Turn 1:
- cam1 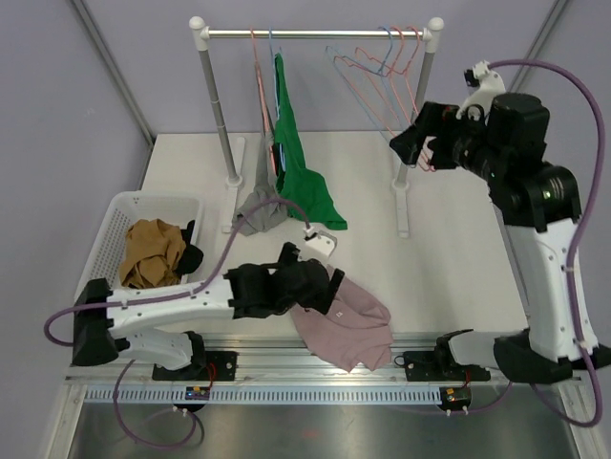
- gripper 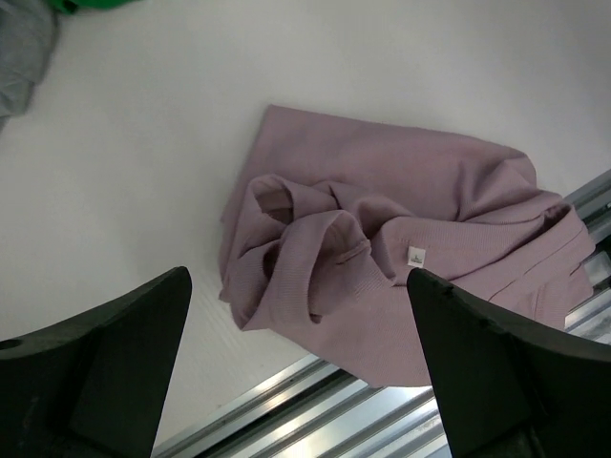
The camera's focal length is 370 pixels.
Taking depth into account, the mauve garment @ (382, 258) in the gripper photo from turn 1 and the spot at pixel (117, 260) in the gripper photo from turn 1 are 217 millimeters apart.
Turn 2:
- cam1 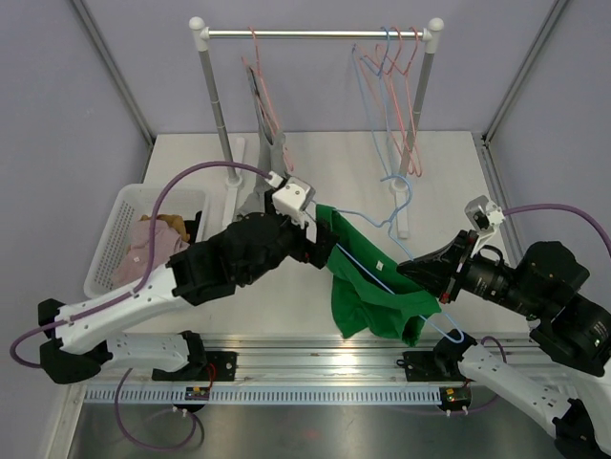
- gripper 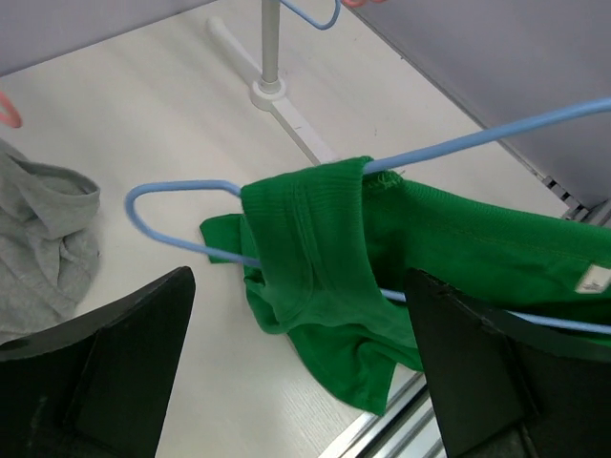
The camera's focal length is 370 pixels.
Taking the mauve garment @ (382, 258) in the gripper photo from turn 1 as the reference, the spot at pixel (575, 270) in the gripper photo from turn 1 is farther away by 61 millimeters.
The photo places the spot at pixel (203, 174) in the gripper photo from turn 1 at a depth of 311 millimeters.
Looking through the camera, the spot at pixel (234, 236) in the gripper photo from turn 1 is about 282 millimeters away.
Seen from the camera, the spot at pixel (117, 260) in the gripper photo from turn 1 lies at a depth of 308 millimeters.
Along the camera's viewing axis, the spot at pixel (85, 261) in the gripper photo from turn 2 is 437 millimeters out.
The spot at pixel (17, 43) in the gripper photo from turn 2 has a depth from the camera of 551 millimeters.
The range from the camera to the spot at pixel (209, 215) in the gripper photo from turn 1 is 311 millimeters.
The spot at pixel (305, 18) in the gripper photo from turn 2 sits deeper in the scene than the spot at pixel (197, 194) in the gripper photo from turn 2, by 179 millimeters.
